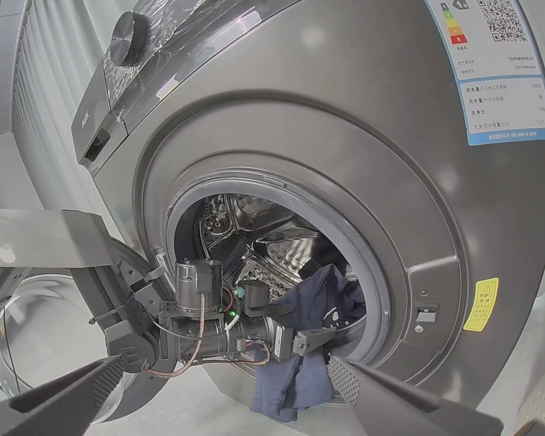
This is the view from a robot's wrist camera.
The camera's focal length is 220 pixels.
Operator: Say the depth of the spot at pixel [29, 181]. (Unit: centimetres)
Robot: Roughly 232.5 centimetres
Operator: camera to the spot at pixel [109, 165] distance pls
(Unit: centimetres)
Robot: Roughly 29.2 centimetres
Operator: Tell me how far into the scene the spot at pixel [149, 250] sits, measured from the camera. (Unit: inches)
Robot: Roughly 14.3 inches
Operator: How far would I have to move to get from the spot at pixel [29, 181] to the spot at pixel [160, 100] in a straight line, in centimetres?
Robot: Roughly 438.2 centimetres
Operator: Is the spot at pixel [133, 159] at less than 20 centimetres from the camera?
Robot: No
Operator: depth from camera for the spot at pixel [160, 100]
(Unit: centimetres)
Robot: Roughly 19.4 centimetres
